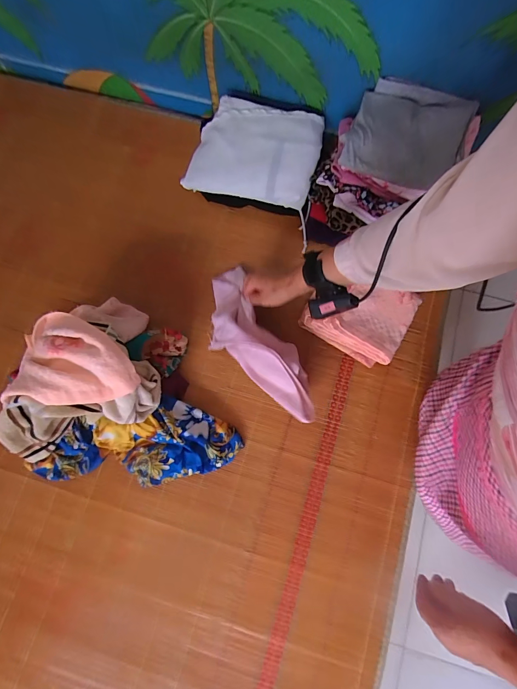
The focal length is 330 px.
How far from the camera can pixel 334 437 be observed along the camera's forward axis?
0.624 m

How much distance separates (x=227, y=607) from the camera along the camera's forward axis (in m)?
0.563

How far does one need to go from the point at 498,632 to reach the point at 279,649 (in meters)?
0.352

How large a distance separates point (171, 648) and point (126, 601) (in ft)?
0.348

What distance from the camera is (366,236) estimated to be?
0.398 metres

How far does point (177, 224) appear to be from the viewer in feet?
2.340

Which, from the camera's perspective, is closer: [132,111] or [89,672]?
[89,672]

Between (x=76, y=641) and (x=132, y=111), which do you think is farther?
(x=132, y=111)

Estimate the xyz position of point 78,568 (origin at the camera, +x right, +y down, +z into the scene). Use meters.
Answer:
(-0.317, 0.394, 0.584)

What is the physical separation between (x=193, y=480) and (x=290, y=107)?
74.5 centimetres

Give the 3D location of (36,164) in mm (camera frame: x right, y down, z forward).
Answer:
(-505, -410, 757)

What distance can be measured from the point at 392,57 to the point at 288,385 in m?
0.578

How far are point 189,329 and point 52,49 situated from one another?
652 millimetres

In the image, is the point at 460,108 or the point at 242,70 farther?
the point at 242,70

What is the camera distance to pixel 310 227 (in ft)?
2.565

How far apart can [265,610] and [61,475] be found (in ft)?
1.416

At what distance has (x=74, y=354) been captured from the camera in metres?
0.512

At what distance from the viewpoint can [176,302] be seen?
67.2cm

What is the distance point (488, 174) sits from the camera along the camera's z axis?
242 mm

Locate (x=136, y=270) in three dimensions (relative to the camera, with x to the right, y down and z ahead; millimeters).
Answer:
(-254, -153, 687)

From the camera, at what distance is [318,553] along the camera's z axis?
579 mm
